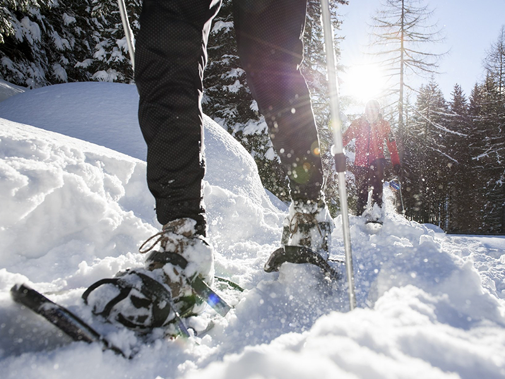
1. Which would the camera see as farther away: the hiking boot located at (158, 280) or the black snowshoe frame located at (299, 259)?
black snowshoe frame
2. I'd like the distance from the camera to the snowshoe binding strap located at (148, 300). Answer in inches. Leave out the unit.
27.1
